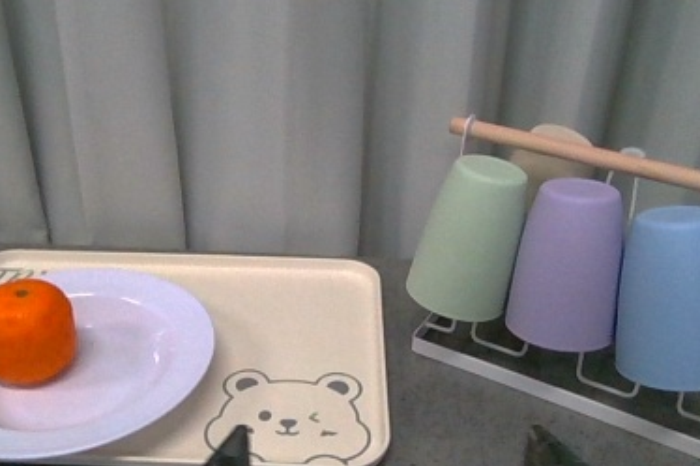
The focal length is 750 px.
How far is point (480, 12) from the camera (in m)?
0.629
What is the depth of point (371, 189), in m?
0.743
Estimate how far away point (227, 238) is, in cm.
75.3
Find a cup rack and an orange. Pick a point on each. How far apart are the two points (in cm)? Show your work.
Cup rack: at (583, 384), depth ≈ 56.4 cm
Orange: at (25, 332), depth ≈ 52.9 cm
Difference across the image ≈ 41.2 cm
Depth difference = 56.4 − 52.9 = 3.5 cm
Straight-line distance = √(difference across the image² + depth difference²) = √(41.2² + 3.5²) = 41.3 cm
